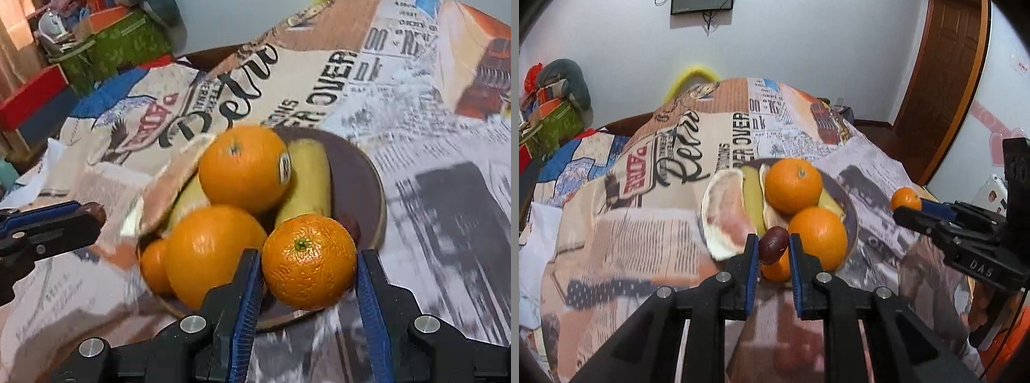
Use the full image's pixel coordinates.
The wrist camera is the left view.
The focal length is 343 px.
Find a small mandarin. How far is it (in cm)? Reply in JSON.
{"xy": [308, 260], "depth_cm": 10.9}
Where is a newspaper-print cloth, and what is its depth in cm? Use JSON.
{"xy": [508, 198], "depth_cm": 22.9}
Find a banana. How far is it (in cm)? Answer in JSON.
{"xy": [308, 181], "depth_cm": 23.7}
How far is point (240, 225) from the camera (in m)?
0.188
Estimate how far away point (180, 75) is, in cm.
96.6
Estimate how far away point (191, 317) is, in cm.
7.9
